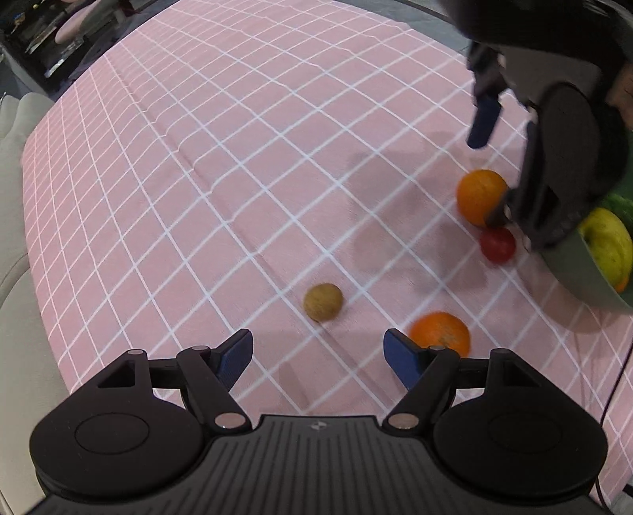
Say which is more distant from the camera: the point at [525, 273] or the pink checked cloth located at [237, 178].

the pink checked cloth located at [237, 178]

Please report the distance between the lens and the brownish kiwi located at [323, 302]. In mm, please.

190 mm

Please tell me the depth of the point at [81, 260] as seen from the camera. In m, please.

0.254 m

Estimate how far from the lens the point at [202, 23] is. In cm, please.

35.9 cm

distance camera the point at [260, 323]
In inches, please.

8.4 in

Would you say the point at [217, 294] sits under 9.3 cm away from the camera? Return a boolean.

false

